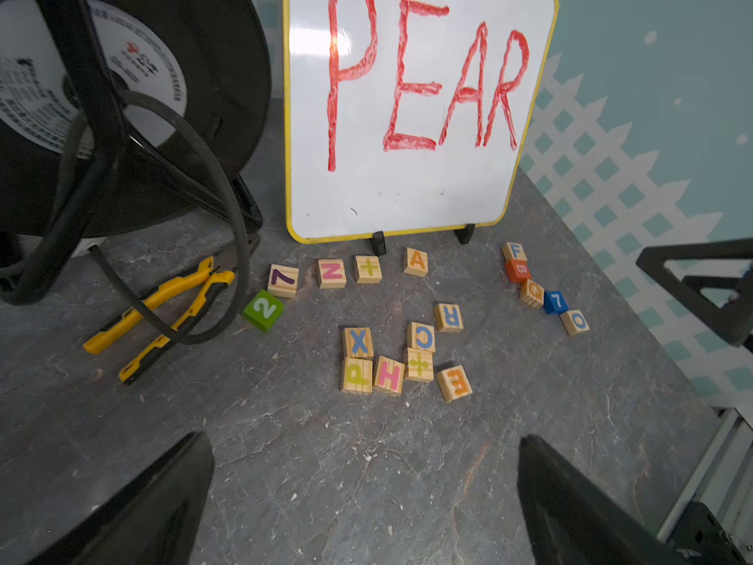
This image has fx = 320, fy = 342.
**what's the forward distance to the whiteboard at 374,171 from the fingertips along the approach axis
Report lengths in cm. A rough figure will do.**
About 31 centimetres

